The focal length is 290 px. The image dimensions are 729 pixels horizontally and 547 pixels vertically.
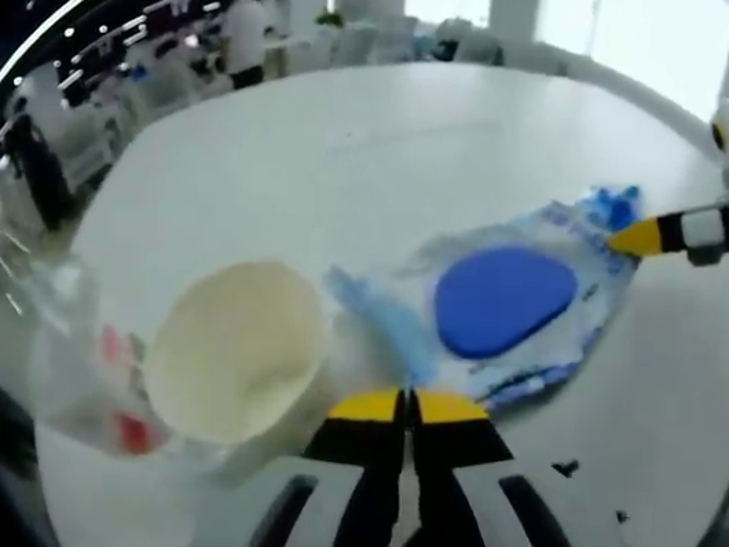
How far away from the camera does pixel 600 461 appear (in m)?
0.103

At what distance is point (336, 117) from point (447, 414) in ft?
1.502

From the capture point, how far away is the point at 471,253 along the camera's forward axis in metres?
0.195

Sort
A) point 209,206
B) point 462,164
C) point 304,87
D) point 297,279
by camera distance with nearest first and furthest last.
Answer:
point 297,279
point 209,206
point 462,164
point 304,87

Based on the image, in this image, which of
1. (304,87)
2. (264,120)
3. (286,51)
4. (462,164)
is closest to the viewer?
(462,164)

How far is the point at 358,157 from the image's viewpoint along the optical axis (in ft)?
1.075

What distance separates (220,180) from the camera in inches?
12.47

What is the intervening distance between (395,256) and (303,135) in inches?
10.89

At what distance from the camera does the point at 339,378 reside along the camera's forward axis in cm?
16.1

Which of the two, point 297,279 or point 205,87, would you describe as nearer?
point 297,279

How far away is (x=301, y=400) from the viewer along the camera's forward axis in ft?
0.260

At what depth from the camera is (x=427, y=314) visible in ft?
0.552

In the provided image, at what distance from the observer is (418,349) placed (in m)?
0.153

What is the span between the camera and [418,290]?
18.2 cm

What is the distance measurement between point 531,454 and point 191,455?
197mm

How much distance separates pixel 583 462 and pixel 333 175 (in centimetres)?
33.3

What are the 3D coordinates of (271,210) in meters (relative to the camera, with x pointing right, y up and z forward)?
(-0.091, 0.059, 0.268)

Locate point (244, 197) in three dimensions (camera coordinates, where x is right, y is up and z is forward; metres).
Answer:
(-0.131, 0.080, 0.288)

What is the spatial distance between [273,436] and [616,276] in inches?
9.60

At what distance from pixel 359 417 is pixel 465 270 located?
12.8cm

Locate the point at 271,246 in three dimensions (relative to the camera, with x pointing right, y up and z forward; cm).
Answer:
(-7.8, 2.2, 23.6)

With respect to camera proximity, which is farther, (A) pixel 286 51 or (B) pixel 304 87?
(A) pixel 286 51

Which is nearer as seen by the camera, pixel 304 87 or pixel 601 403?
pixel 601 403
